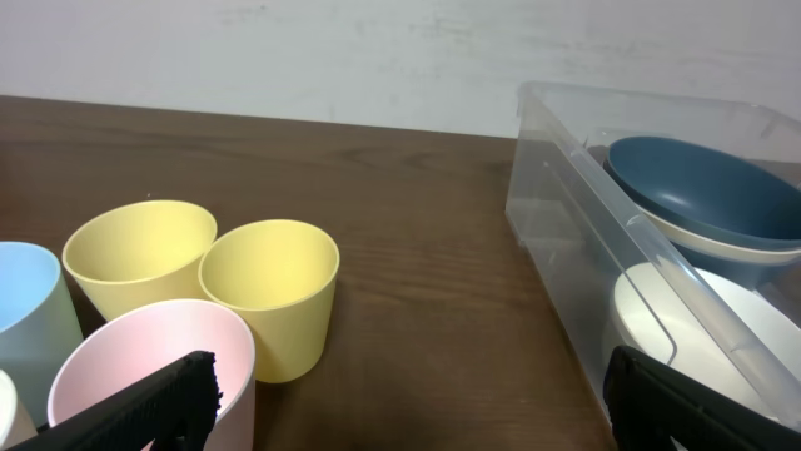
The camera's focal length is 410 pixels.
[request] how far is the dark blue bowl at (x=698, y=187) off the gripper centerline, left or right?
a. left 29.7cm
b. right 29.7cm
[reply] b
[request] Would the yellow cup at (x=270, y=263) remain out ahead of the end effector after it moves 20cm forward?
a. Yes
b. No
[reply] b
[request] How far should I advance the hand so its fingertips are level with the dark blue bowl at (x=698, y=187)?
a. 54.5cm
b. 31.1cm
[reply] b
[request] Test item: indicate whether the yellow cup at (x=270, y=263) is located left or right of the gripper.
a. right
b. left
[reply] b
